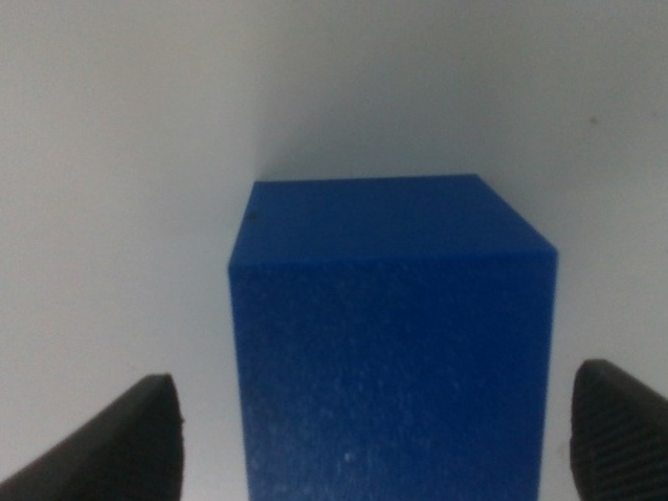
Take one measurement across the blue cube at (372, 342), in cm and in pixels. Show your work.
True size ≈ 5.8 cm
Opposite edges: (236, 342), (549, 342)
Size in pixels = 549 − 236 = 313 px
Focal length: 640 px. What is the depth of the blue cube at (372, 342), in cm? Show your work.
Distance = focal length × true size ÷ size in pixels = 640 × 5.8 ÷ 313 = 11.9 cm
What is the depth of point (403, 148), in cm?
15.1
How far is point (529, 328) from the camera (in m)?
0.12
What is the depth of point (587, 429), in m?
0.11
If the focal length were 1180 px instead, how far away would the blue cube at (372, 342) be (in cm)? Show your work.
Distance = focal length × true size ÷ size in pixels = 1180 × 5.8 ÷ 313 = 21.9 cm
